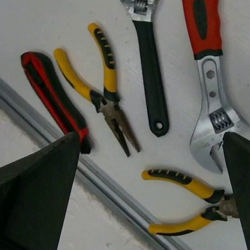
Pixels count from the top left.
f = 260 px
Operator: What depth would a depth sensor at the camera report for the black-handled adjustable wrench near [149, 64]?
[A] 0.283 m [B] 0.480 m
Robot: [A]
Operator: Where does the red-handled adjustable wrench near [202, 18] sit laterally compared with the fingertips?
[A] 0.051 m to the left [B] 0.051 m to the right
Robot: [B]
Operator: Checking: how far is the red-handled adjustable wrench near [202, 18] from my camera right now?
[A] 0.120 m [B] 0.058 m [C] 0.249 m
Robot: [C]
